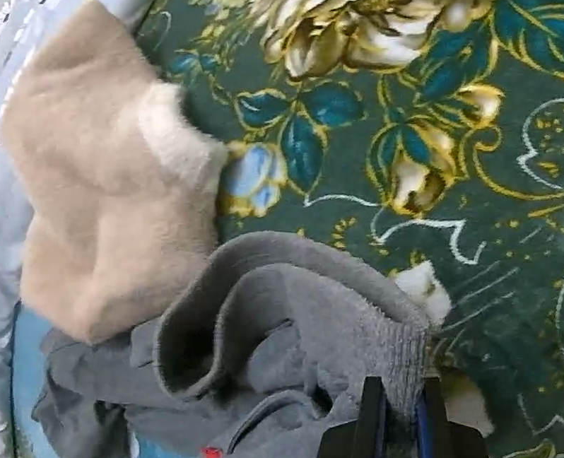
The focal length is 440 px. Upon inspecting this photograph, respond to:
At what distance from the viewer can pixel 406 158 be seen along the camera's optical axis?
11.18 inches

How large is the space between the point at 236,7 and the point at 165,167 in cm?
19.2

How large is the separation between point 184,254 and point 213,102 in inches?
5.87

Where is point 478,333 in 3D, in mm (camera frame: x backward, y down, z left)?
(-245, 65, -120)

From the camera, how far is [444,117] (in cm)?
27.0

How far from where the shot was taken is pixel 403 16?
0.298 m

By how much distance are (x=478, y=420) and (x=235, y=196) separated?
0.850 feet

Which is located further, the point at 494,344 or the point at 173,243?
the point at 173,243

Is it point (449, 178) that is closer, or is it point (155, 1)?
point (449, 178)

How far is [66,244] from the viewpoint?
411mm

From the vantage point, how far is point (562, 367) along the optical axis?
0.690 feet

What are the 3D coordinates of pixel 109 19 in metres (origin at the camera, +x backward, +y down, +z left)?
(-0.409, -0.223, 0.198)

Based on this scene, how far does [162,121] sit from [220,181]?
0.076 meters

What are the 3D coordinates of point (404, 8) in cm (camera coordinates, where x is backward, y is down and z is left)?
(-29.8, -17.3, -8.4)

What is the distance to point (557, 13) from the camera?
0.229 meters

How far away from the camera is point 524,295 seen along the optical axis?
23.0 cm

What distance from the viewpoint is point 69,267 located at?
1.343 ft

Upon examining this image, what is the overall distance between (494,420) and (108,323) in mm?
328

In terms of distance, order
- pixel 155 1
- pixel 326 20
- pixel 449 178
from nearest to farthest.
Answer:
pixel 449 178 < pixel 326 20 < pixel 155 1

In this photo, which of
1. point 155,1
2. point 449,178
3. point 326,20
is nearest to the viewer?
point 449,178

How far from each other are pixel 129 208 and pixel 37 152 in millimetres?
137

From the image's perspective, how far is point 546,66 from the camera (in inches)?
9.10

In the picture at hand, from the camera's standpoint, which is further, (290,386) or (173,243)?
(173,243)
